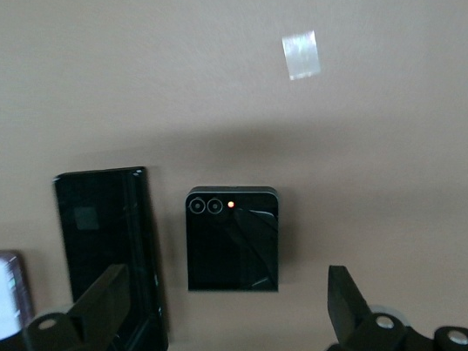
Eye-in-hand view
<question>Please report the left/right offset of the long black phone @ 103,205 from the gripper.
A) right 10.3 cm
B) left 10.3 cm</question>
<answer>B)</answer>
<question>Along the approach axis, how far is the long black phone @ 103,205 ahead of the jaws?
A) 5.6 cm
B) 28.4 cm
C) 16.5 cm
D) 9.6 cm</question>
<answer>D)</answer>
